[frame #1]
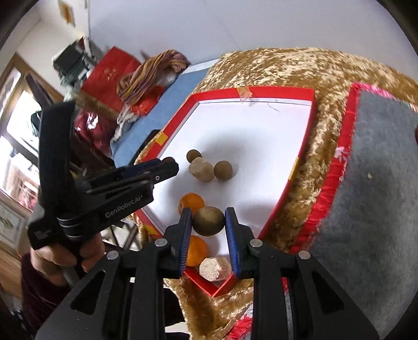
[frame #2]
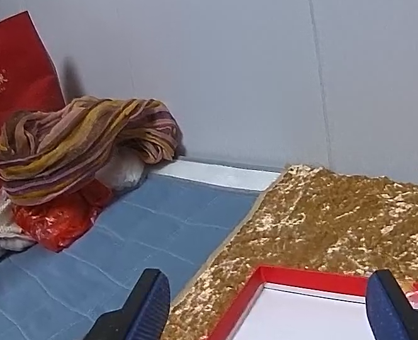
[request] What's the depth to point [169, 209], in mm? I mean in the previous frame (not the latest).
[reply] 231
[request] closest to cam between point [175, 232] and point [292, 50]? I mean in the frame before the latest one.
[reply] point [175, 232]
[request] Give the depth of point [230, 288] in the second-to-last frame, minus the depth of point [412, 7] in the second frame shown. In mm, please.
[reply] -246
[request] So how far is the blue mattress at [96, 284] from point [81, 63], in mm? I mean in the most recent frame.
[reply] 514
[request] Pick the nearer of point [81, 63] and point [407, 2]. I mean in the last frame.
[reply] point [407, 2]
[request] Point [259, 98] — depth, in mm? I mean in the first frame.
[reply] 238
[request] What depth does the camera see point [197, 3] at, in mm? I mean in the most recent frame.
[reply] 546
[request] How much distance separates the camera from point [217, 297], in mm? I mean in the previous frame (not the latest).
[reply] 125
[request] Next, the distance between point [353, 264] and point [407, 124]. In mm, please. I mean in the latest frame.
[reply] 196
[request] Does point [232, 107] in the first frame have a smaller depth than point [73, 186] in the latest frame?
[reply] Yep.
